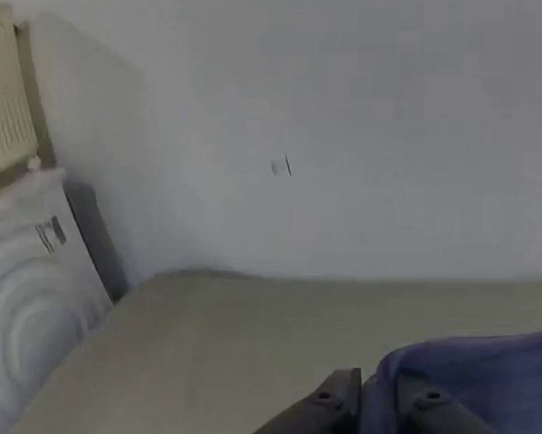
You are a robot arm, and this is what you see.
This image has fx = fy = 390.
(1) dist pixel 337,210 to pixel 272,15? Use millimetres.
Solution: 433 millimeters
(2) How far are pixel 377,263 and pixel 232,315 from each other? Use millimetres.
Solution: 345 millimeters
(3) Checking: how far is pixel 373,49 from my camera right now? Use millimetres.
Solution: 676 millimeters
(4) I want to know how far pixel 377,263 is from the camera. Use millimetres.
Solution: 871 millimeters
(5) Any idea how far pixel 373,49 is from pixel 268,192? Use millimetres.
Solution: 389 millimeters
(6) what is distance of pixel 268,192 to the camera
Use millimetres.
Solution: 899 millimeters
